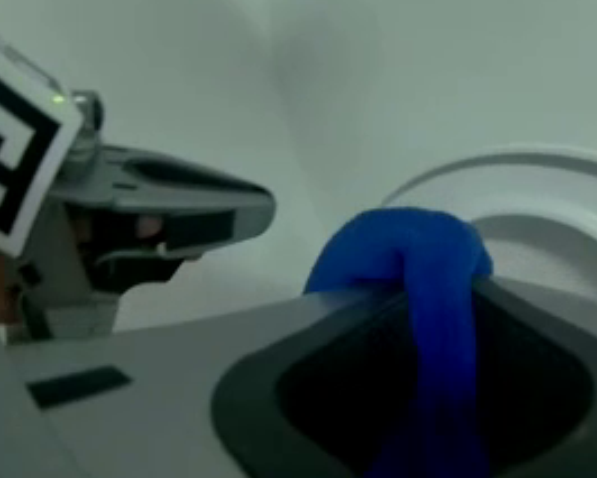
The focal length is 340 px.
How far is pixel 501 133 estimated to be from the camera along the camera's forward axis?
1.222 feet

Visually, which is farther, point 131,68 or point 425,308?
point 131,68

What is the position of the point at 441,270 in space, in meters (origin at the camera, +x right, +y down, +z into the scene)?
(0.040, 0.011, 0.097)

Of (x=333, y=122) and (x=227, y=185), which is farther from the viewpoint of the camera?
(x=333, y=122)

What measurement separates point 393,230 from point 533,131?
0.36m

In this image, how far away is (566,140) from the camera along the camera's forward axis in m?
0.31

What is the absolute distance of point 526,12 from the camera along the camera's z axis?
26.4cm

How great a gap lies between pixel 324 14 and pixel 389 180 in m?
0.31

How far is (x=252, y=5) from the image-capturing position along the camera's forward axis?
1.911 feet

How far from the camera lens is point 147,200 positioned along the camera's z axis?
0.17m

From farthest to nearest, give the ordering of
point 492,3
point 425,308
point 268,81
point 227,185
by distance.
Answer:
1. point 268,81
2. point 492,3
3. point 227,185
4. point 425,308

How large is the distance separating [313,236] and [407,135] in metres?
0.39

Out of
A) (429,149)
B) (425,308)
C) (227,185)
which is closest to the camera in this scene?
(425,308)

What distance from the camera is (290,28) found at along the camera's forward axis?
57.6 centimetres

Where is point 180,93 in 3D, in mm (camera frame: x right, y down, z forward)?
(-215, -232, 578)

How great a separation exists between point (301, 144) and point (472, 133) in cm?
39.1

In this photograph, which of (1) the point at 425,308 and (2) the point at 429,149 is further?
(2) the point at 429,149

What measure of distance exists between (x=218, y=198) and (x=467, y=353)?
142 millimetres

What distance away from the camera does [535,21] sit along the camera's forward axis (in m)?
0.26

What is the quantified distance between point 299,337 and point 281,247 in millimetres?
707

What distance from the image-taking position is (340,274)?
119mm

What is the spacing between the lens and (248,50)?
61.4 centimetres

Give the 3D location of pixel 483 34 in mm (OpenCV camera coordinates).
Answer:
(217, -245, 320)
